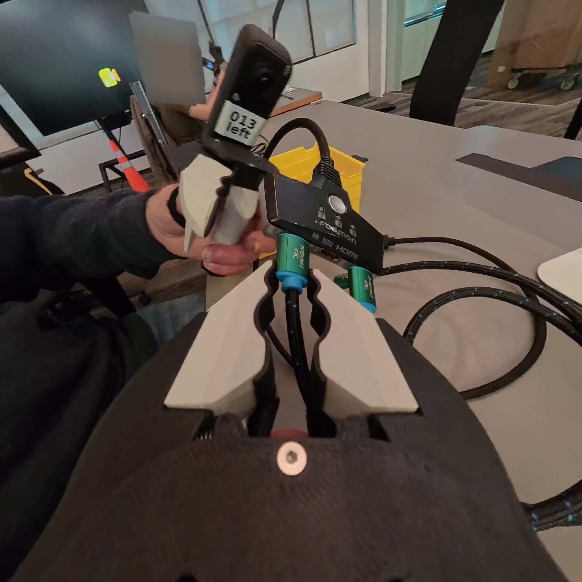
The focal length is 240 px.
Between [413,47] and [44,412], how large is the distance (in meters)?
6.147

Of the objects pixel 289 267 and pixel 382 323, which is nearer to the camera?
pixel 382 323

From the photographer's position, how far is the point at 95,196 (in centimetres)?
382.8

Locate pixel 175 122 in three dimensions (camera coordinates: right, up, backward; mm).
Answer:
(-801, 1170, -1699)

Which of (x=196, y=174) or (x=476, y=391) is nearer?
(x=196, y=174)

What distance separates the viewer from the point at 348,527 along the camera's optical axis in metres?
0.041

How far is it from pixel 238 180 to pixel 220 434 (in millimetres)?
204

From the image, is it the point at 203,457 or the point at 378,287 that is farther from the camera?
the point at 378,287

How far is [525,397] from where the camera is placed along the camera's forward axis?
206 millimetres

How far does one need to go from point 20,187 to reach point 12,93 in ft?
8.542

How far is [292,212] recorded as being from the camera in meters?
0.137

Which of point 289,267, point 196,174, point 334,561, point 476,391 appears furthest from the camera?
point 476,391

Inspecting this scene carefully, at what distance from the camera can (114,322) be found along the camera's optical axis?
369 millimetres

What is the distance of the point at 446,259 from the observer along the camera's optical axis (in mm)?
338

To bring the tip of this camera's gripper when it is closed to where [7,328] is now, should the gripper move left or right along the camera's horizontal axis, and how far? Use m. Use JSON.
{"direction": "left", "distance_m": 0.274}

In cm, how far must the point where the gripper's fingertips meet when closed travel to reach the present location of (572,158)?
61.7

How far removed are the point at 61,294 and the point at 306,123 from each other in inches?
55.77

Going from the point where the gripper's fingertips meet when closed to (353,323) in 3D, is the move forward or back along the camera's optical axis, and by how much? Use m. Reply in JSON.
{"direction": "back", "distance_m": 0.062}

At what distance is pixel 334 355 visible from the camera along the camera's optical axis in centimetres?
7.8

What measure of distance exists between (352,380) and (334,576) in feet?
0.128

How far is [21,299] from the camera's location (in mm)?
333

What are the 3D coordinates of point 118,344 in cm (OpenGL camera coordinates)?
(-23.4, -7.2, -33.1)

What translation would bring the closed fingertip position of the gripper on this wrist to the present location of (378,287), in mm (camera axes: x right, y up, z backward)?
(119, -10, -179)

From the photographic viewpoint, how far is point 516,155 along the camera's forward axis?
48.9cm

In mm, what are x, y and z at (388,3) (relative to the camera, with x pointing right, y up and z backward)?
(1451, 4296, -3648)

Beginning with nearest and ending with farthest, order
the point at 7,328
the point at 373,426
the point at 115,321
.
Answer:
the point at 373,426 → the point at 7,328 → the point at 115,321

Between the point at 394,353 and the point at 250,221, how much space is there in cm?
19.5
